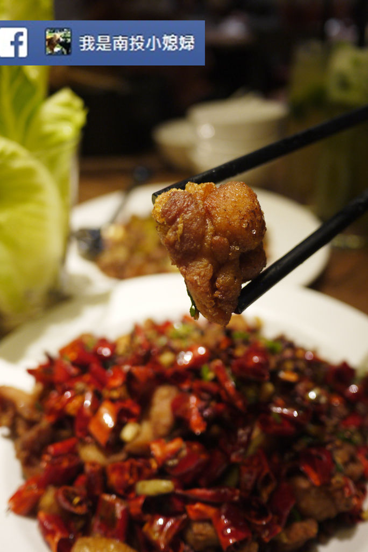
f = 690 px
A string stretched from the white bowl seen at (239, 119) to the background plate of food seen at (150, 253) would measure 191 millimetres.
Looking through the camera, the white bowl seen at (239, 119) is about 733 millimetres away.
The length of the white bowl seen at (239, 119) is about 103 millimetres.
The background plate of food seen at (150, 253) is at a depth of 644 millimetres.
